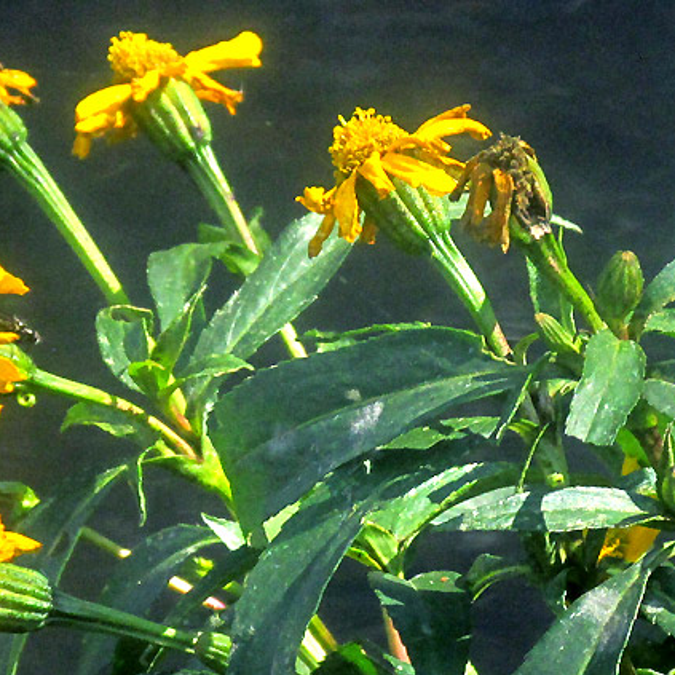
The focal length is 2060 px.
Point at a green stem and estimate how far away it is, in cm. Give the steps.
Position in the image: (230, 219)
Endpoints: (197, 149), (302, 356)
Size in the image = √((302 − 197)² + (356 − 149)²) = 232 px
Physical size ≈ 4.5 cm
Distance = focal length × physical size / size in the image = 2060 × 4.5 / 232 = 40.0 cm
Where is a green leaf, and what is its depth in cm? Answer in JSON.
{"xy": [7, 663], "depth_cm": 35.5}
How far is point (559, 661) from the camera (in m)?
0.301
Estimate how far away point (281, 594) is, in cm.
30.0
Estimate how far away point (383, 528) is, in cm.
35.7
